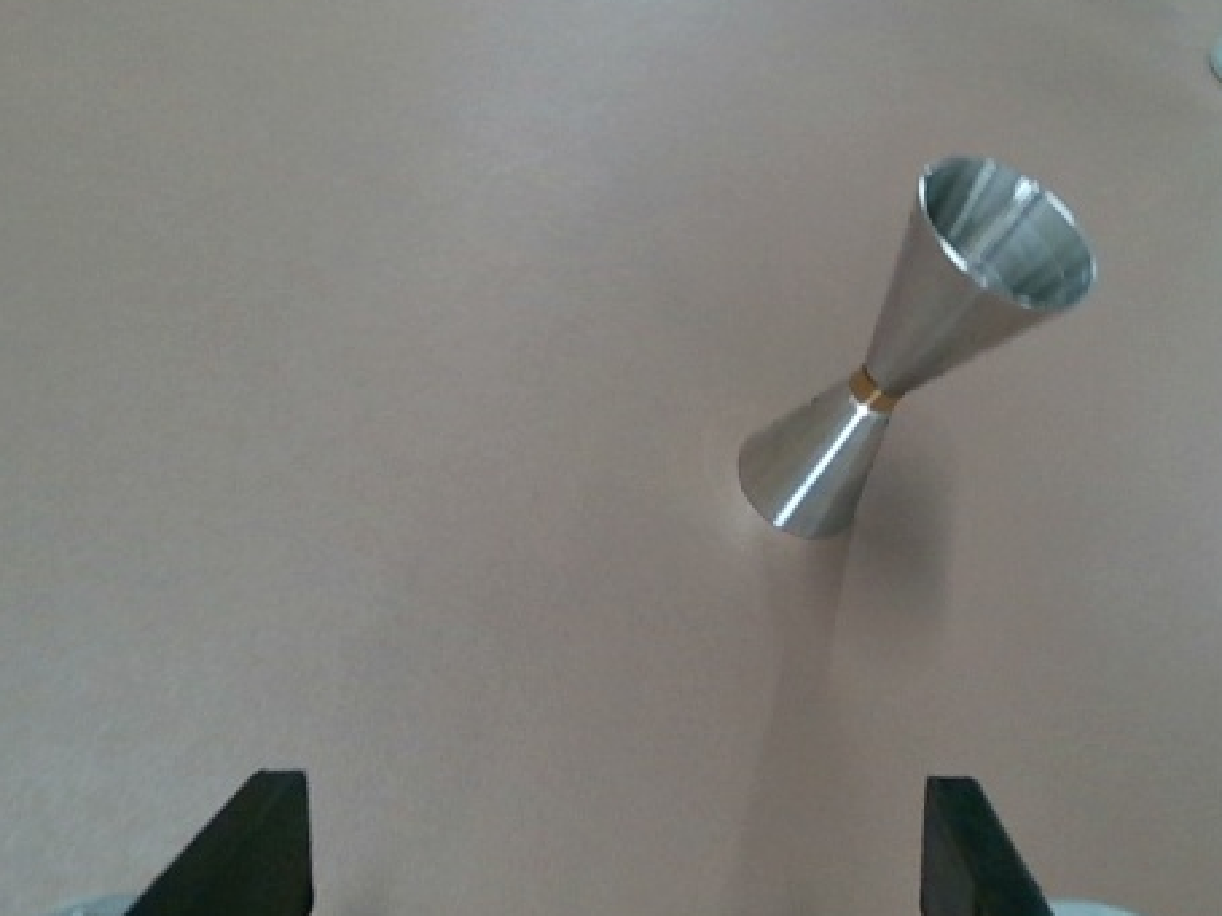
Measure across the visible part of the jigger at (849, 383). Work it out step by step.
Real size ~ 12.3 cm
Edges: (742, 489), (1047, 191)
Apparent size = sqrt((1047 - 742)**2 + (489 - 191)**2) = 426 px
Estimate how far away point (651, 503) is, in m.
0.303
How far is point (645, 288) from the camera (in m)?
0.354
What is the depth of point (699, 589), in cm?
29.2
